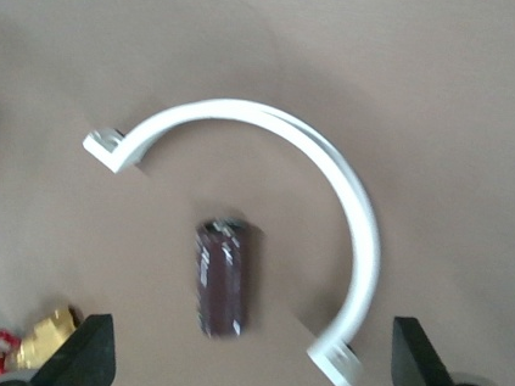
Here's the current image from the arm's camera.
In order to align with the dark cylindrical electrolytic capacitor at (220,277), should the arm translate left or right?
Left
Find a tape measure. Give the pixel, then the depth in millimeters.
I don't see a tape measure.
